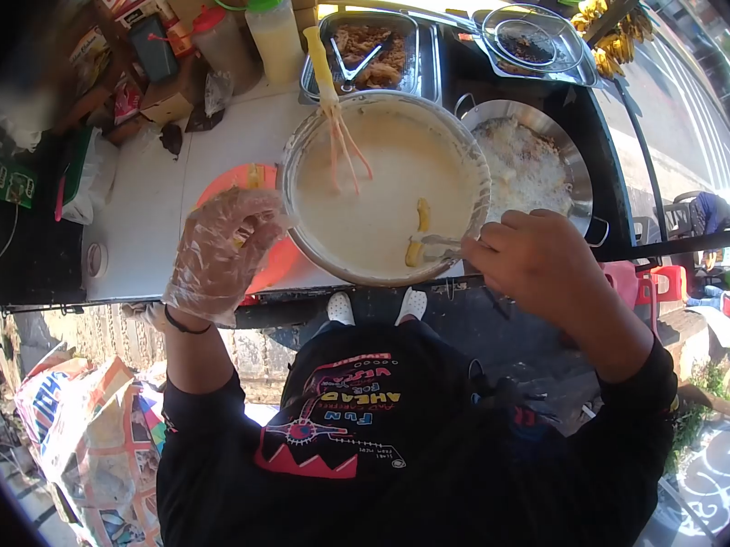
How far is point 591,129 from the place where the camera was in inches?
21.86

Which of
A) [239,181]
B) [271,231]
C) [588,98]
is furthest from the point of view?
[588,98]

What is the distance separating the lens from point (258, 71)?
1.519ft

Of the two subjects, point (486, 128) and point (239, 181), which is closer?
point (239, 181)

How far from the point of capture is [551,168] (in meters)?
0.606

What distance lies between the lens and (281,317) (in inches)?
40.86

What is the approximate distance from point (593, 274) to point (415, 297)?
48.03 inches

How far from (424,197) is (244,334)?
1354 mm

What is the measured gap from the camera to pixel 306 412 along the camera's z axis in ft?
0.789

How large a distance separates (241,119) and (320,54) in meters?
0.253

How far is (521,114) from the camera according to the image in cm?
51.5

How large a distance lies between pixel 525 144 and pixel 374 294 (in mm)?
1016

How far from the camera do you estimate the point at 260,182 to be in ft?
1.450

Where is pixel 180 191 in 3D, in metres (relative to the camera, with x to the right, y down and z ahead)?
(-0.377, -0.165, 0.461)

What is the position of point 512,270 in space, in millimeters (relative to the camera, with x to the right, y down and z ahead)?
(122, -2, 210)

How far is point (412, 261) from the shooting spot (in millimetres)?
406

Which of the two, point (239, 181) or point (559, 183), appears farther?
point (559, 183)

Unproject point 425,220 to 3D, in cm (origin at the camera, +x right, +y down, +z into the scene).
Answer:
(9.0, -8.0, 41.0)

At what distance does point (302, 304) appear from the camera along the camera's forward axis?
1.109 m

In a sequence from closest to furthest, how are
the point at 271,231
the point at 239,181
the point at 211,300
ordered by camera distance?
the point at 211,300
the point at 271,231
the point at 239,181

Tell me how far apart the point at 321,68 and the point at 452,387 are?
1.488 feet

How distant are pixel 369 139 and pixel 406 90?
0.189 meters

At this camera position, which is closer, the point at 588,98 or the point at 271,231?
the point at 271,231
